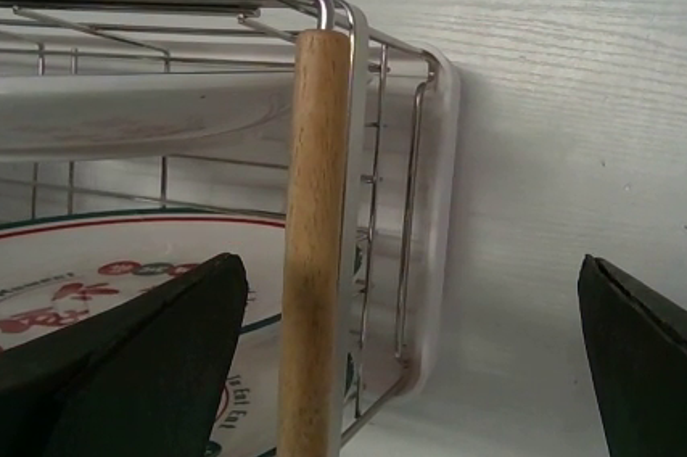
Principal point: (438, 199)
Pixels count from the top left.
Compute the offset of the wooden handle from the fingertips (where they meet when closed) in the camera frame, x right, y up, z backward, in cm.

-2.6, 2.1, -1.7

